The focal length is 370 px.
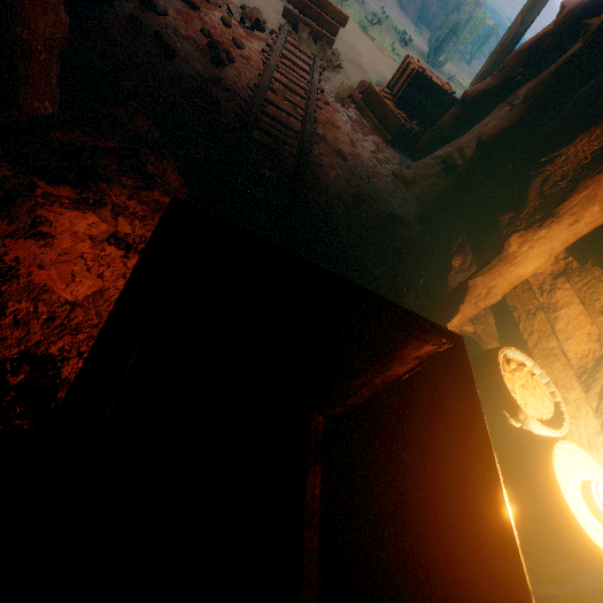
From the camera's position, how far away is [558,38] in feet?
15.2

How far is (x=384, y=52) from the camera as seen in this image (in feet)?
48.5

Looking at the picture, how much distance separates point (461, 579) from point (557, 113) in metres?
4.95

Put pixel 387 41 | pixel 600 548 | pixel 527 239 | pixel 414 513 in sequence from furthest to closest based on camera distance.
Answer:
1. pixel 387 41
2. pixel 527 239
3. pixel 600 548
4. pixel 414 513

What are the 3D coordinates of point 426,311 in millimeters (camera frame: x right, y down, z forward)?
(1421, 128, 4117)

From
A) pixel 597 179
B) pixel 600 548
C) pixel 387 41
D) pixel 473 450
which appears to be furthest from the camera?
pixel 387 41

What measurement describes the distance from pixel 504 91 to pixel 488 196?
166cm

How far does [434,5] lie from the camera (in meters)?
27.5

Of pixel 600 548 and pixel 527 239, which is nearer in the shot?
pixel 600 548

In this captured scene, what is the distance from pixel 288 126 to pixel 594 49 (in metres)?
3.34

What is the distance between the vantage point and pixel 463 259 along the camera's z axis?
5.03m

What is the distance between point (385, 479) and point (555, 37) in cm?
587

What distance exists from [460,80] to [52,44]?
85.8ft

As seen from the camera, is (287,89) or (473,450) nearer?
(473,450)

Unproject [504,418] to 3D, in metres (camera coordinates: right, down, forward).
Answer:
(1.17, 0.68, 2.05)

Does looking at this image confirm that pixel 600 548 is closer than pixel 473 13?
Yes

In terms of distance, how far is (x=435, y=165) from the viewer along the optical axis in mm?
5789

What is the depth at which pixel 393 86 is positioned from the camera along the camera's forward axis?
6638mm

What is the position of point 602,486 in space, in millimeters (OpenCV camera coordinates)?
(1602, 986, 1867)

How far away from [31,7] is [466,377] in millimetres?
3140

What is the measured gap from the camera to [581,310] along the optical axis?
3493mm

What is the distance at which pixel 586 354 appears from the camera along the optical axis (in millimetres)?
3370

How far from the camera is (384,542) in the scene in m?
1.15
